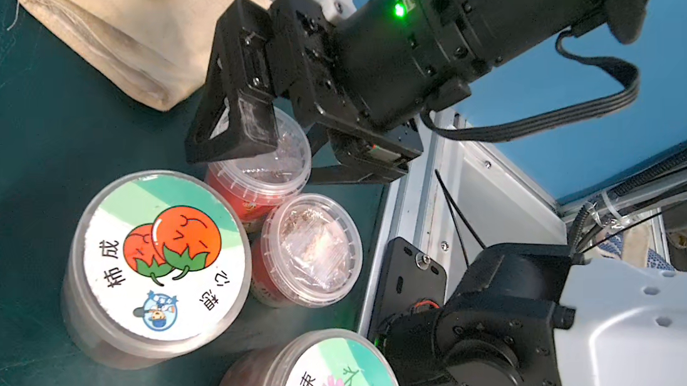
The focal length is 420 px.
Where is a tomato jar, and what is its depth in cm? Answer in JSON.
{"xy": [154, 286], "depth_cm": 18.8}
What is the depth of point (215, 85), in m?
0.220
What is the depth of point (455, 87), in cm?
18.4
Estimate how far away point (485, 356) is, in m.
0.246
